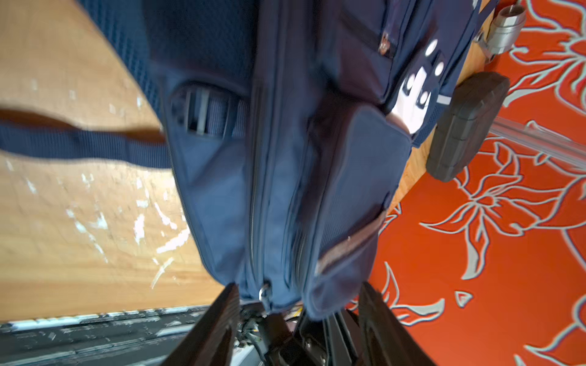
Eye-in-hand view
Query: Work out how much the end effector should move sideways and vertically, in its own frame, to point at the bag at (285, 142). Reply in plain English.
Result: Aligning the claw with the bag at (285, 142) in the gripper's own frame takes 0.5 centimetres left and 4.7 centimetres up.
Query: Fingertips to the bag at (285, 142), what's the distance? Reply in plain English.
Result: The bag at (285, 142) lies roughly 8.2 centimetres from the fingertips.
